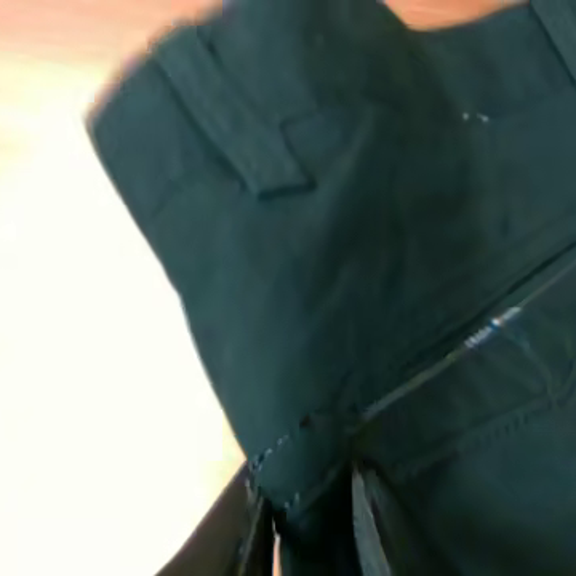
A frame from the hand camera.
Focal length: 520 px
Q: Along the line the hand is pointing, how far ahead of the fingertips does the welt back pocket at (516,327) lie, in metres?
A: Approximately 0.102 metres
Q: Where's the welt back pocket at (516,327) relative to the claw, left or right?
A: Right
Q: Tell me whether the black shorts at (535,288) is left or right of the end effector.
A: Right
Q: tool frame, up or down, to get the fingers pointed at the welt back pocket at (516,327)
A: Down
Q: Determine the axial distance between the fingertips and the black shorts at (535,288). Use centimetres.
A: Approximately 11.0 centimetres
